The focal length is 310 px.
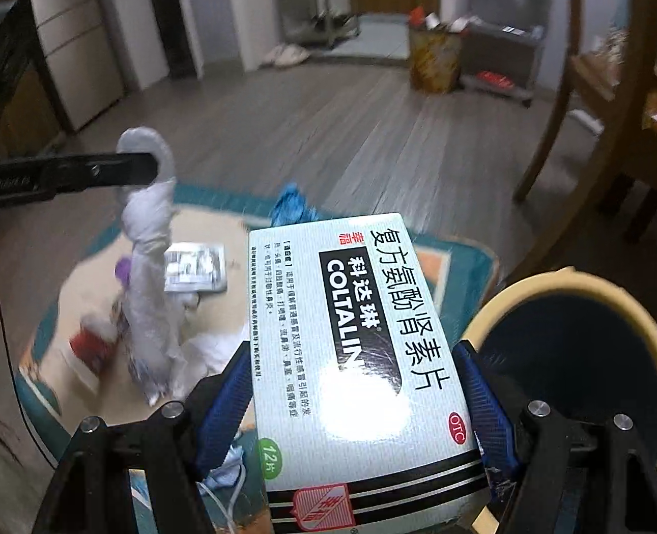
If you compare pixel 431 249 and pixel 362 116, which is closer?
pixel 431 249

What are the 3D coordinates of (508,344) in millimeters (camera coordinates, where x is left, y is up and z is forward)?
(-175, -77, 263)

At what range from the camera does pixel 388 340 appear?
0.338 ft

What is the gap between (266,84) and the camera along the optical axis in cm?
131.9

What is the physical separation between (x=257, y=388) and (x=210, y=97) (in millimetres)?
1632

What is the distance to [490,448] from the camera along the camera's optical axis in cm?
6.8

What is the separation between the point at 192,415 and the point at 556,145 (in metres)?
1.199

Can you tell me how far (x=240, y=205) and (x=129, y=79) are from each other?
102.14 inches

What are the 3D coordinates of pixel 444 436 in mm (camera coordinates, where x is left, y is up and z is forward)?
(-35, -53, 83)

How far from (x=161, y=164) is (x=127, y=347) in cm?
22.5

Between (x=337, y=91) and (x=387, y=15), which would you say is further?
(x=387, y=15)

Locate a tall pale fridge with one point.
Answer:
(75, 42)

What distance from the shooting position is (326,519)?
0.070 metres

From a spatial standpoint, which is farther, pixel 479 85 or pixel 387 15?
pixel 387 15

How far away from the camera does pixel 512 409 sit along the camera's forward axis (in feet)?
0.227

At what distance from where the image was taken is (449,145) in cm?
83.1

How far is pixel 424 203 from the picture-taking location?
0.683 meters

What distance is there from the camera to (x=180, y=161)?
0.947 metres
